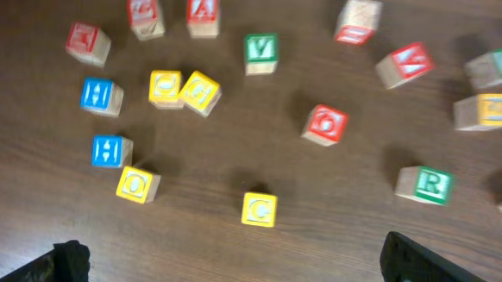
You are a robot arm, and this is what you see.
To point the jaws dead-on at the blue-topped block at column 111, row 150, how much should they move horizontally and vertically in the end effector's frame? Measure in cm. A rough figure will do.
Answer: Shift 11cm left and 5cm down.
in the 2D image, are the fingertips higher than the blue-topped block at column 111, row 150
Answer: No.
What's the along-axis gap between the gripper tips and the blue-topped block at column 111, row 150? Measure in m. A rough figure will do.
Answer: Roughly 0.18m.
